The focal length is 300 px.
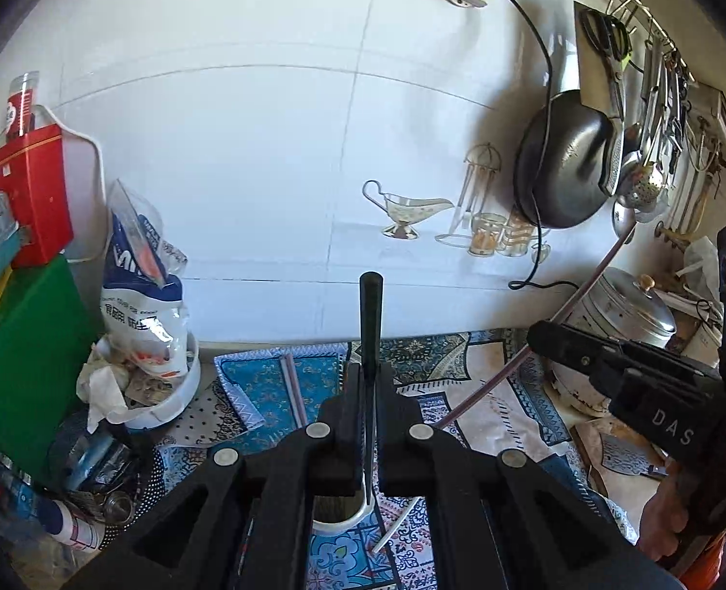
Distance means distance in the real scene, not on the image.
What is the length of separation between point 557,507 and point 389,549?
35.8 centimetres

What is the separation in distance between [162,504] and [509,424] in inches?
21.91

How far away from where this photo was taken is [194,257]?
371 mm

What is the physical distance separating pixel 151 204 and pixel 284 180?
0.569ft

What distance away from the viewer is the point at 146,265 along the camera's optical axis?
0.797ft

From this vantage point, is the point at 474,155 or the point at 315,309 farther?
the point at 315,309

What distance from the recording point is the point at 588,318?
1.503 ft

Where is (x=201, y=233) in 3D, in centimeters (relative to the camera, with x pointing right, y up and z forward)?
(-21.9, 8.3, 35.4)

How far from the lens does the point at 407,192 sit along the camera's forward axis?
0.378 meters

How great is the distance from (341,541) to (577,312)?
59.8 cm

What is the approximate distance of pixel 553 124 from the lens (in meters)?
0.276

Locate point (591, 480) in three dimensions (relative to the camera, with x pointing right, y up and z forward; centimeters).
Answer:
(41.8, -34.1, 34.3)

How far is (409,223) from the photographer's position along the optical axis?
1.334 ft

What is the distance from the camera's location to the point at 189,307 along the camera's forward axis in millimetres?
415

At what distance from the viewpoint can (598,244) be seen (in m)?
0.495

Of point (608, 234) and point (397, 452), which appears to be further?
point (608, 234)

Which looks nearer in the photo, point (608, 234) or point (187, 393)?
point (187, 393)
